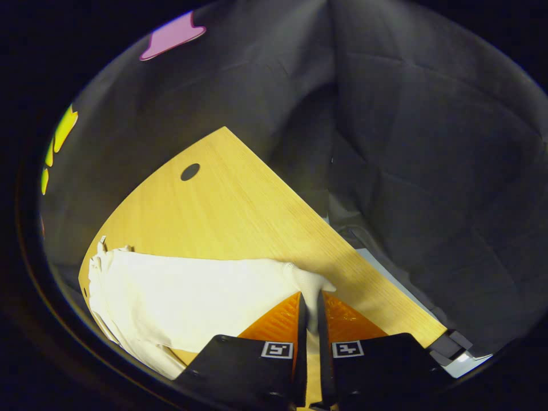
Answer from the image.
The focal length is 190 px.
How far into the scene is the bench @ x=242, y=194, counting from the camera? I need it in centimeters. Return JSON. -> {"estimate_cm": 28.7}
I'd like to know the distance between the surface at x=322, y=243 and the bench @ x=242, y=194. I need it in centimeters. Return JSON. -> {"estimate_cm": 15.3}
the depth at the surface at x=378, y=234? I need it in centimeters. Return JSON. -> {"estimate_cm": 60.1}
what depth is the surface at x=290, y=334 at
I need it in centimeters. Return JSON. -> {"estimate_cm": 7.1}
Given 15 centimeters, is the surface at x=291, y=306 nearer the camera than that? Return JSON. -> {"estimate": true}
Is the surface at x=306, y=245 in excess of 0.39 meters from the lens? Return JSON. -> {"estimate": false}
